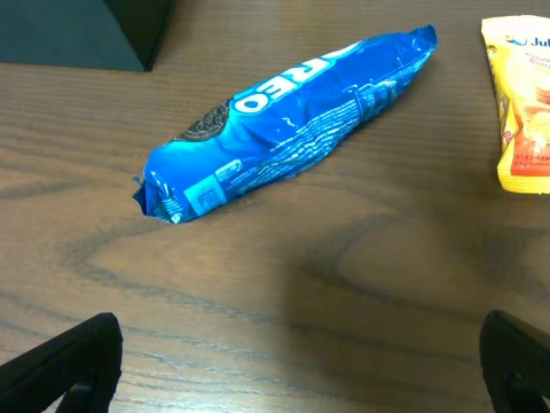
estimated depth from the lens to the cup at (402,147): not in frame
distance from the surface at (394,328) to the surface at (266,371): 2.6in
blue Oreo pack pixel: (282,115)
